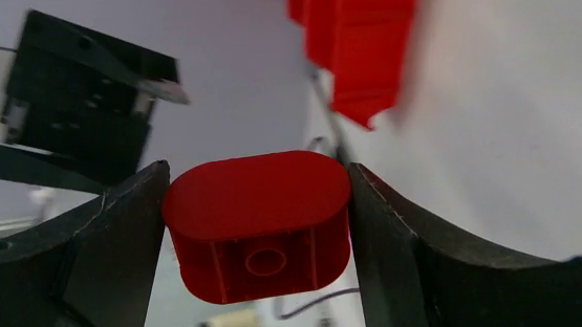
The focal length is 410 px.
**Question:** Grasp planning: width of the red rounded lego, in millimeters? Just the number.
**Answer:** 56

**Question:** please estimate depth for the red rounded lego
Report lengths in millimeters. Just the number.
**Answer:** 124

